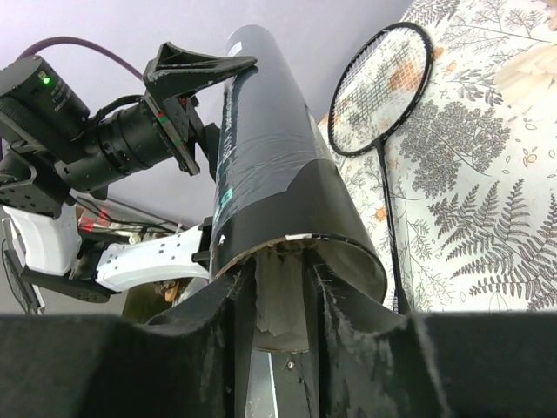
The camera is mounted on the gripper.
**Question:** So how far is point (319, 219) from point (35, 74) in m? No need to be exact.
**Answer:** About 0.27 metres.

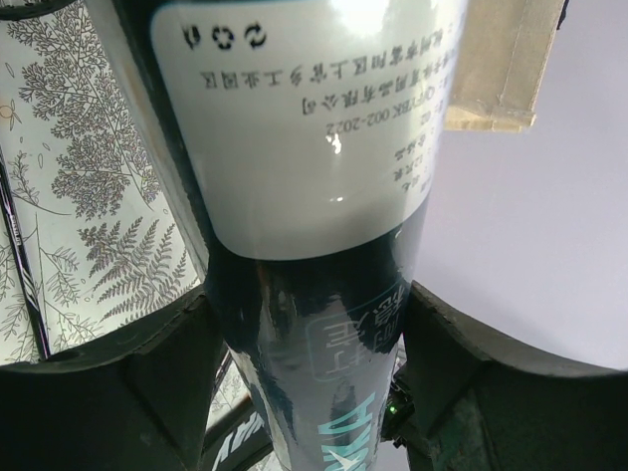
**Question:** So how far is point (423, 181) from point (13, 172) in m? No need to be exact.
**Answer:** About 0.25 metres.

